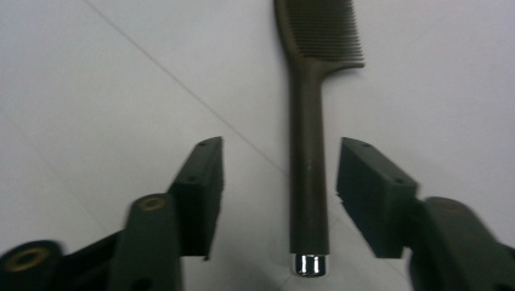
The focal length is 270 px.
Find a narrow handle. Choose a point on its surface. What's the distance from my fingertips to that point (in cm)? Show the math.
Where the fingertips would meet: at (277, 160), depth ~ 11.2 cm
Narrow handle: at (307, 200), depth ~ 13.2 cm
Ahead = object depth - fingertip depth = 13.2 - 11.2 = 2.0 cm
Right of the fingertips ~ 1.7 cm
Down from the fingertips ~ 2.1 cm
Straight-line distance = sqrt(ahead**2 + right**2 + down**2) = sqrt(2.0**2 + 1.7**2 + 2.1**2) = 3.4 cm
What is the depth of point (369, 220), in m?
0.08
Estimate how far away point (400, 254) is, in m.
0.07
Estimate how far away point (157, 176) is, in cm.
15.6
